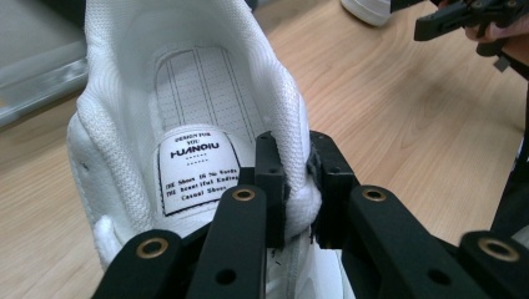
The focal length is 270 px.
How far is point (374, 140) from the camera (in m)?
0.306
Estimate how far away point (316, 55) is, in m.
0.341
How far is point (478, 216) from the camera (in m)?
0.301
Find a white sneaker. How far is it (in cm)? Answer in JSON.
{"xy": [377, 18], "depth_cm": 38.7}
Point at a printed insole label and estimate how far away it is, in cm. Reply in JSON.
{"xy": [197, 156], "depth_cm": 10.6}
